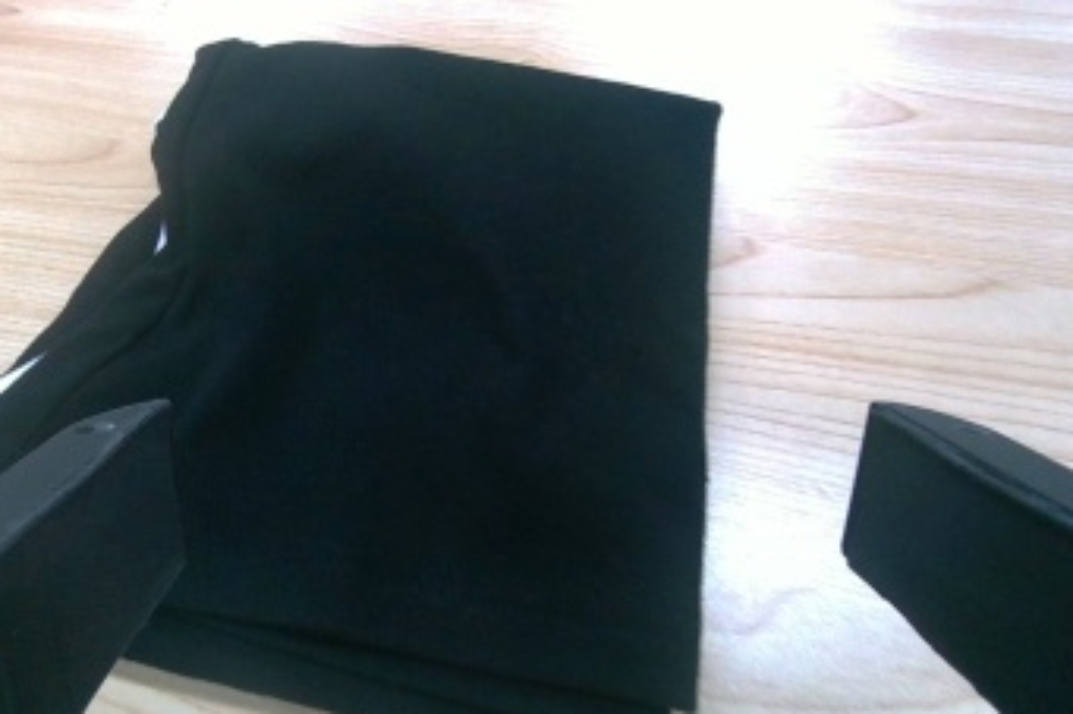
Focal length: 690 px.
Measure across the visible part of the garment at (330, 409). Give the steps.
True span ≈ 17.3 cm
Endpoints: (276, 692), (401, 47)
Span in pixels = √((401 - 276)² + (692 - 47)²) = 657 px
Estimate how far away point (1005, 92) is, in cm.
21.6
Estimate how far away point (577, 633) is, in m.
0.141
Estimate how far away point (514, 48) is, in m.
0.239
